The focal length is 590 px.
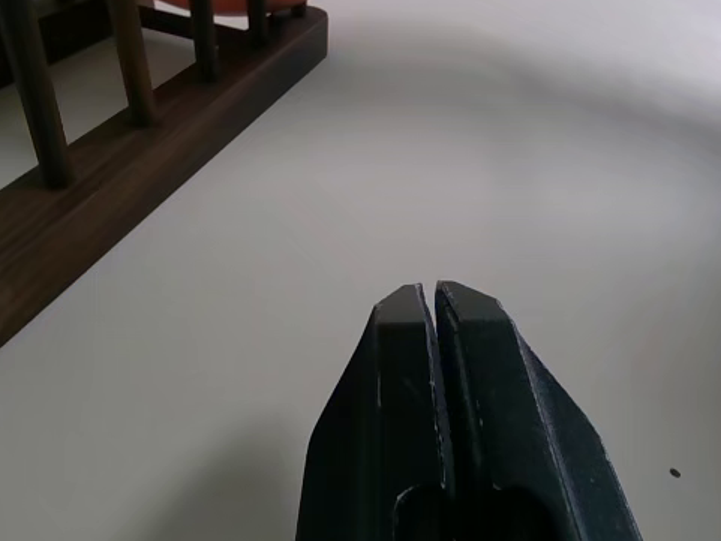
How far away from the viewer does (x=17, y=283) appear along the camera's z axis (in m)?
0.142

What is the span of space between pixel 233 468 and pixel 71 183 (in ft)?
0.303

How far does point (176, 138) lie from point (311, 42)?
99 mm

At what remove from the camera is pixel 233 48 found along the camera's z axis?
233 millimetres

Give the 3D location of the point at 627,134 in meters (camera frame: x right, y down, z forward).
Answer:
(0.118, -0.060, 0.254)

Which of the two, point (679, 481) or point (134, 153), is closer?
point (679, 481)

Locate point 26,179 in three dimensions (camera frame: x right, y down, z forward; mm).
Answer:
(-93, -25, 163)

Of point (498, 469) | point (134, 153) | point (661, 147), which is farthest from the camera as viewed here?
point (661, 147)

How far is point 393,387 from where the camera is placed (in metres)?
0.069

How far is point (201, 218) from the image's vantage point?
7.63 inches

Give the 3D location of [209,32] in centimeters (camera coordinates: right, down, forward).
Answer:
(-5.2, -8.2, 20.1)

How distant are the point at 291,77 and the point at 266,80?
0.081 ft

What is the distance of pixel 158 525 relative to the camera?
116mm

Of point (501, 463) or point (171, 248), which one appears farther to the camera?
point (171, 248)

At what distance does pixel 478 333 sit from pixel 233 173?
15.6 cm

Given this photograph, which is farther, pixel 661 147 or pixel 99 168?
pixel 661 147

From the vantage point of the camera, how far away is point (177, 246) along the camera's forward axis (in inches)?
7.20

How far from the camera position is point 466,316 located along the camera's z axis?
7.9 centimetres

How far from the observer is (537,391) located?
0.225ft

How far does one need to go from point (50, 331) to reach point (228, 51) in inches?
5.15

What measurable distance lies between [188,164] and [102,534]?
0.120 m

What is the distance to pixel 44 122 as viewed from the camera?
14.9 centimetres

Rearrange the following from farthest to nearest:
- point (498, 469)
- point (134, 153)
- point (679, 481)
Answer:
1. point (134, 153)
2. point (679, 481)
3. point (498, 469)
